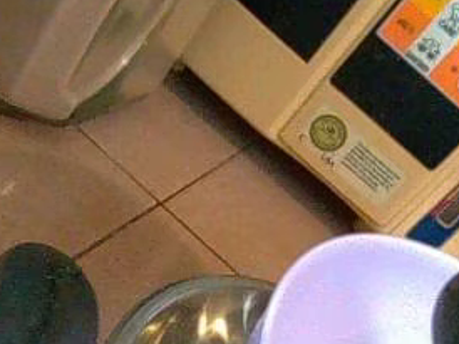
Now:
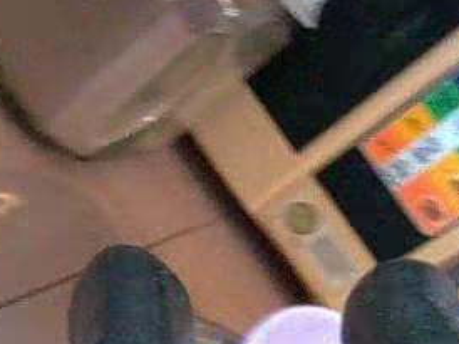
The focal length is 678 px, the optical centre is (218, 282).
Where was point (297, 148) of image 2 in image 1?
[306, 53]
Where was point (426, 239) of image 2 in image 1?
out of view
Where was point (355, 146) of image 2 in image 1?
[373, 35]
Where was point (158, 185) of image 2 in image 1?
[161, 132]
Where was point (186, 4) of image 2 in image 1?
out of view
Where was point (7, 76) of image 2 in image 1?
out of view
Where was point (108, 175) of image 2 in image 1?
[99, 134]
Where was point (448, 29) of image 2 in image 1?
out of view
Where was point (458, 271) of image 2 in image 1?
out of view
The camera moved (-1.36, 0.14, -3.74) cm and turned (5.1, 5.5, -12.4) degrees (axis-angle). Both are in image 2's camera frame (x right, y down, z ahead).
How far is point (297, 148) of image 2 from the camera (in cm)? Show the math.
In image 1: (306, 53)
Lens distortion: small
Corrected for the turn = (306, 53) rotated by (-5.1, -5.5, 12.4) degrees = (279, 136)
Disparity in x = 279 − 297 = -18 px
Pixels from centre = 279 − 218 = 61 px
Depth = (focal length × move right − pixels from centre × move ahead) ÷ disparity = (678 × (-1.36) − 61 × (-3.74)) ÷ (-18) = (-922.08 − (-228.14)) ÷ (-18) = -693.94 ÷ (-18) = 38.6 cm
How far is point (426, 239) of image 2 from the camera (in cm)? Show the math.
In image 1: out of view, so can't triangulate
Estimated depth ≈ 38.6 cm
